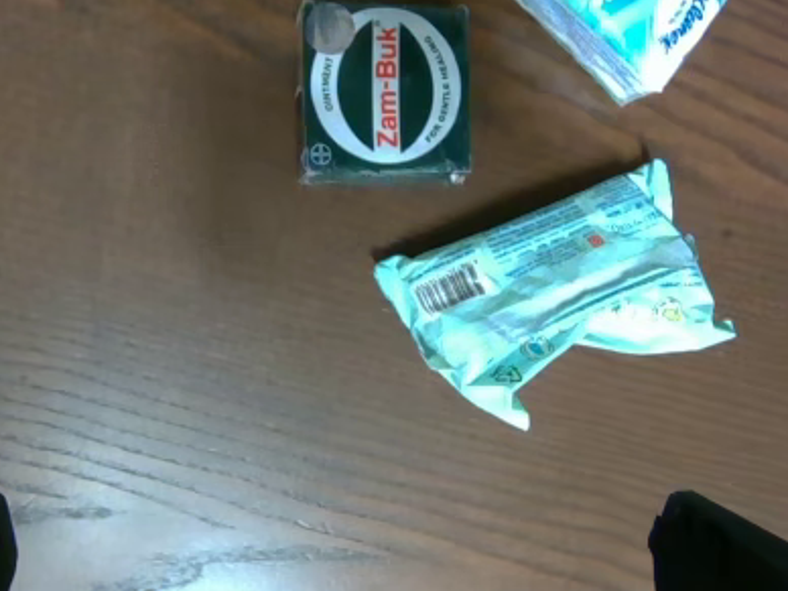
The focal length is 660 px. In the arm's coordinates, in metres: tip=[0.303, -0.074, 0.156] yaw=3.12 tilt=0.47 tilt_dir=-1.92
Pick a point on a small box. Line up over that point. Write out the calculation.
Small box: at (386, 51)
Spot straight below the gripper: (258, 379)
Error right in the image ≈ 0.043 m
Error up in the image ≈ 0.121 m
Image right, in the arm's axes = (cos(yaw), sin(yaw)) = (cos(3.12), sin(3.12)) = (-1.000, 0.022)
Image up, in the arm's axes = (-sin(yaw), cos(yaw)) = (-0.022, -1.000)
Move = error right * image right + error up * image up = 0.043 * (-1.000, 0.022) + 0.121 * (-0.022, -1.000) = (-0.046, -0.120) m
New position = tip + move = (0.303, -0.074) + (-0.046, -0.120) = (0.257, -0.194) m
Length of the move = sqrt((-0.046)^2 + (-0.120)^2) = 0.129 m
Lined up already (within 0.02 m)? 0.129 >= 0.02, so no
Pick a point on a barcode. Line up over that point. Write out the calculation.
Barcode: at (453, 287)
Spot straight below the gripper: (258, 379)
Error right in the image ≈ 0.070 m
Error up in the image ≈ 0.037 m
Image right, in the arm's axes = (cos(yaw), sin(yaw)) = (cos(3.12), sin(3.12)) = (-1.000, 0.022)
Image up, in the arm's axes = (-sin(yaw), cos(yaw)) = (-0.022, -1.000)
Move = error right * image right + error up * image up = 0.070 * (-1.000, 0.022) + 0.037 * (-0.022, -1.000) = (-0.071, -0.035) m
New position = tip + move = (0.303, -0.074) + (-0.071, -0.035) = (0.232, -0.109) m
Length of the move = sqrt((-0.071)^2 + (-0.035)^2) = 0.079 m
Lined up already (within 0.02 m)? 0.079 >= 0.02, so no
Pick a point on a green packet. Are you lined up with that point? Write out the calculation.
Green packet: at (575, 277)
Spot straight below the gripper: (258, 379)
Error right in the image ≈ 0.113 m
Error up in the image ≈ 0.040 m
Image right, in the arm's axes = (cos(yaw), sin(yaw)) = (cos(3.12), sin(3.12)) = (-1.000, 0.022)
Image up, in the arm's axes = (-sin(yaw), cos(yaw)) = (-0.022, -1.000)
Move = error right * image right + error up * image up = 0.113 * (-1.000, 0.022) + 0.040 * (-0.022, -1.000) = (-0.114, -0.038) m
New position = tip + move = (0.303, -0.074) + (-0.114, -0.038) = (0.189, -0.112) m
Length of the move = sqrt((-0.114)^2 + (-0.038)^2) = 0.120 m
Lined up (within 0.02 m)? 0.120 >= 0.02, so no
